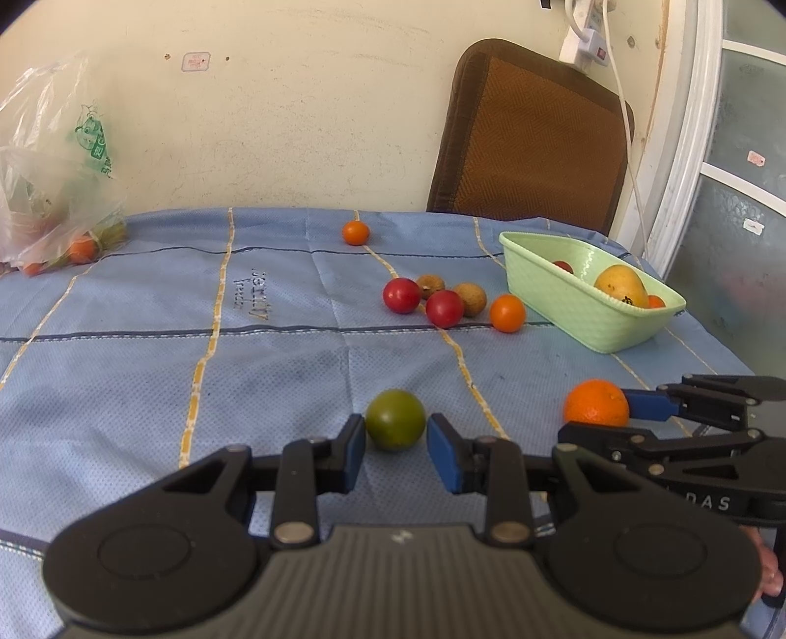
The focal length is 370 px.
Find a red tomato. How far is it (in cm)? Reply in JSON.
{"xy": [399, 294], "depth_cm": 26.9}
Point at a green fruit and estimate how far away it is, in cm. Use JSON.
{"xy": [397, 413], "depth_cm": 15.0}
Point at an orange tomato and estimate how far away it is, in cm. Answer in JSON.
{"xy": [509, 313], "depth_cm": 27.1}
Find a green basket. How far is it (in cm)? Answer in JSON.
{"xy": [607, 325], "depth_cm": 26.0}
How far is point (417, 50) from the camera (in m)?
0.357
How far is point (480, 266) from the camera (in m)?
0.416
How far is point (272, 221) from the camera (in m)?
0.403
